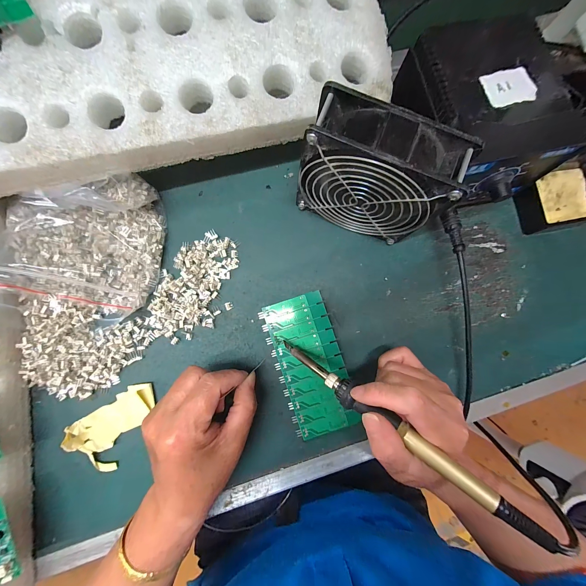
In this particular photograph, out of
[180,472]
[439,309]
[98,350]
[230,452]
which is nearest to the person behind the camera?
[180,472]

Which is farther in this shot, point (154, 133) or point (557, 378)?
point (557, 378)

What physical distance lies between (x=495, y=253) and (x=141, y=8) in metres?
0.402

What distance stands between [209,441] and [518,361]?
1.066 ft

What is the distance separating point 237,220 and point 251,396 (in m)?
0.182

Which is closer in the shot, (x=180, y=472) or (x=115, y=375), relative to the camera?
(x=180, y=472)

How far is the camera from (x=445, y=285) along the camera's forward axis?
28.3 cm

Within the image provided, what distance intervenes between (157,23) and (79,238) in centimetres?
20.0

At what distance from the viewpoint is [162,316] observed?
261 millimetres

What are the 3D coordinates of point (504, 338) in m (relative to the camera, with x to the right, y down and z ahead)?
(0.237, 0.050, 0.284)

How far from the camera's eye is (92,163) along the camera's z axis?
20.6 cm

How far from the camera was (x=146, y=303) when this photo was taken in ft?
0.857

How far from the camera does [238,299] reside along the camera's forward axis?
0.893 ft

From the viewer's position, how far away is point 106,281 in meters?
0.258

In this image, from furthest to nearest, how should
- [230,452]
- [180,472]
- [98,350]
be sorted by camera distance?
[98,350]
[230,452]
[180,472]

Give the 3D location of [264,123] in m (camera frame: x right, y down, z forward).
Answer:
(-0.024, -0.142, 0.212)

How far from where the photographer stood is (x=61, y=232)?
0.825ft

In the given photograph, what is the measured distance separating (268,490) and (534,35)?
49.0cm

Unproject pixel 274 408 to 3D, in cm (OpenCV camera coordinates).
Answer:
(-1.9, 12.0, 26.4)

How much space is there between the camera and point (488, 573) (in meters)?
0.200

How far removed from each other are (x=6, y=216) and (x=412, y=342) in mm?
424

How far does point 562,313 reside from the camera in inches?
11.28

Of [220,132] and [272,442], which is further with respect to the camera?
[272,442]
